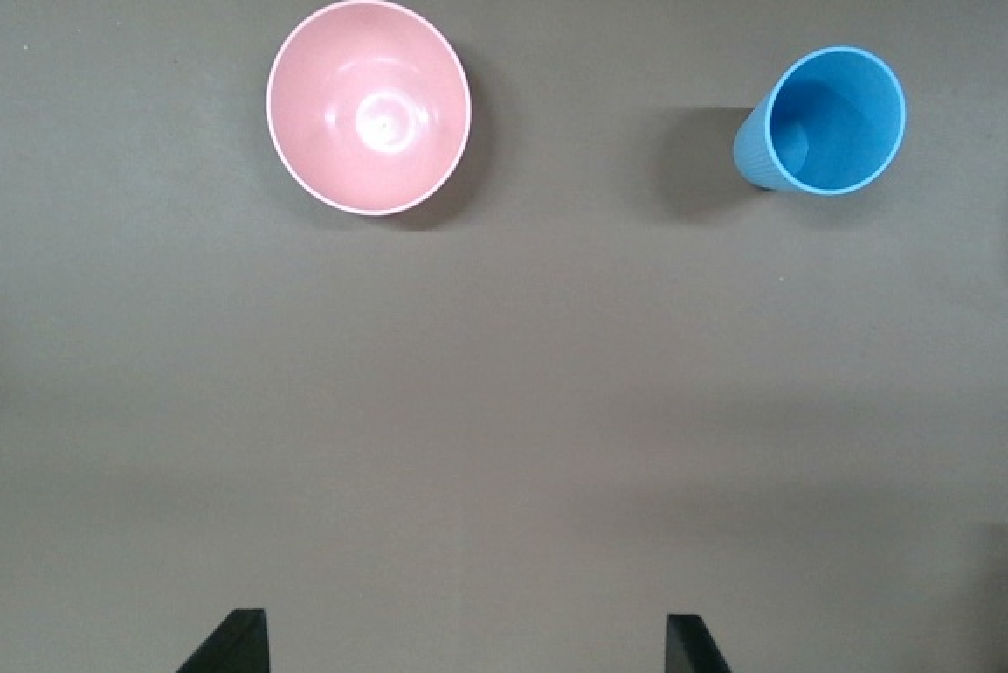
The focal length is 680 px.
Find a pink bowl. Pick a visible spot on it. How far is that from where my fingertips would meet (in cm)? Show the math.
Where the fingertips would meet: at (473, 628), depth ≈ 16.4 cm
Pink bowl: at (369, 107), depth ≈ 48.1 cm
Forward = object depth - fingertip depth = 48.1 - 16.4 = 31.7 cm
Right of the fingertips ≈ -9.5 cm
Down from the fingertips ≈ -25.6 cm
Total distance = √(forward² + right² + down²) = √(31.7² + (-9.5)² + (-25.6)²) = 41.8 cm
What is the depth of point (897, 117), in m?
0.388
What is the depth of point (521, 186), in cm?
50.0
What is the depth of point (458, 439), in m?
0.536
